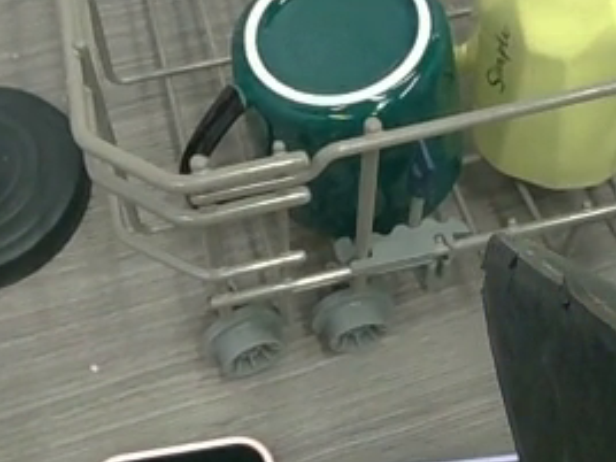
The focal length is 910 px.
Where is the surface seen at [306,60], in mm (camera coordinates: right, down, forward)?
(-1, -61, 321)

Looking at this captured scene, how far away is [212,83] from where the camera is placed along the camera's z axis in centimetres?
46.6

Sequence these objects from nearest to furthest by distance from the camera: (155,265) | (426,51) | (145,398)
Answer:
(426,51)
(145,398)
(155,265)

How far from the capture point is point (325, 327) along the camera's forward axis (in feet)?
1.258

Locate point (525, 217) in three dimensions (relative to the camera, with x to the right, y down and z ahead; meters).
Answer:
(0.101, -0.007, 0.432)

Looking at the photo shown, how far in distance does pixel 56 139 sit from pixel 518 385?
1.110ft

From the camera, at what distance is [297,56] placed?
1.061 ft

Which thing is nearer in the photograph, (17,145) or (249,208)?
(249,208)

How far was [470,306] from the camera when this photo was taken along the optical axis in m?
0.411

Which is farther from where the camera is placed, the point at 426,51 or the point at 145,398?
the point at 145,398

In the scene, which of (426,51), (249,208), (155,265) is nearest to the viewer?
(249,208)

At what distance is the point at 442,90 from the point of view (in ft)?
1.088

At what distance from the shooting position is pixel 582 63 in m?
0.328

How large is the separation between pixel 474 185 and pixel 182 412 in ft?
0.570

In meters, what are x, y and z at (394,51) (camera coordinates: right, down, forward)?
(0.030, -0.063, 0.318)

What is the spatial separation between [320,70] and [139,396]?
164 millimetres

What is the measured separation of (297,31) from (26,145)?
168 millimetres

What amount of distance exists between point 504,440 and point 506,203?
0.365ft

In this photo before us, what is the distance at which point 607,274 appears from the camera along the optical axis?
1.380 ft

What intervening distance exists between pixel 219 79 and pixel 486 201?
0.149 metres

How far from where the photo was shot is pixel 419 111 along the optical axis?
0.323 metres

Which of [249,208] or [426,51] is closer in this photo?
[249,208]

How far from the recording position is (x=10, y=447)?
0.377 m
